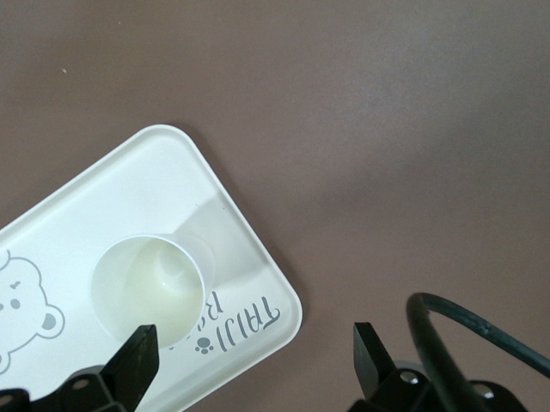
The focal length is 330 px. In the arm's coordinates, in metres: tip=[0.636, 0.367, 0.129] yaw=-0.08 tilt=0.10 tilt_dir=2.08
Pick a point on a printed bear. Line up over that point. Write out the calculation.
Printed bear: pixel (27, 317)
Where the gripper would land: (271, 269)
Offset right in the image ≈ -0.226 m
Offset up in the image ≈ -0.044 m
Image right, in the arm's axes = (cos(yaw), sin(yaw)) = (cos(-0.08), sin(-0.08)) = (0.997, -0.080)
Image up, in the arm's axes = (-sin(yaw), cos(yaw)) = (0.080, 0.997)
Move = offset right × image right + offset up × image up = -0.226 × (0.997, -0.080) + (-0.044) × (0.080, 0.997) = (-0.229, -0.026) m
Goal = tip + move = (0.636, 0.367) + (-0.229, -0.026) = (0.407, 0.341) m
Distance to move = √((-0.229)² + (-0.026)²) = 0.230 m
Already lined up (within 0.02 m)? 0.230 ≥ 0.02, so no
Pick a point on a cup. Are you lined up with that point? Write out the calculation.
Cup: pixel (149, 278)
Where the gripper would land: (271, 269)
Offset right in the image ≈ -0.104 m
Offset up in the image ≈ -0.004 m
Image right, in the arm's axes = (cos(yaw), sin(yaw)) = (cos(-0.08), sin(-0.08)) = (0.997, -0.080)
Image up, in the arm's axes = (-sin(yaw), cos(yaw)) = (0.080, 0.997)
Move = offset right × image right + offset up × image up = -0.104 × (0.997, -0.080) + (-0.004) × (0.080, 0.997) = (-0.104, 0.004) m
Goal = tip + move = (0.636, 0.367) + (-0.104, 0.004) = (0.532, 0.371) m
Distance to move = √((-0.104)² + 0.004²) = 0.104 m
Lined up (within 0.02 m)? 0.104 ≥ 0.02, so no
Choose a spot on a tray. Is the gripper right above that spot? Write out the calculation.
Tray: pixel (155, 184)
Where the gripper would land: (271, 269)
Offset right in the image ≈ -0.101 m
Offset up in the image ≈ 0.076 m
Image right, in the arm's axes = (cos(yaw), sin(yaw)) = (cos(-0.08), sin(-0.08)) = (0.997, -0.080)
Image up, in the arm's axes = (-sin(yaw), cos(yaw)) = (0.080, 0.997)
Move = offset right × image right + offset up × image up = -0.101 × (0.997, -0.080) + 0.076 × (0.080, 0.997) = (-0.095, 0.084) m
Goal = tip + move = (0.636, 0.367) + (-0.095, 0.084) = (0.541, 0.451) m
Distance to move = √((-0.095)² + 0.084²) = 0.127 m
Lined up (within 0.02 m)? 0.127 ≥ 0.02, so no
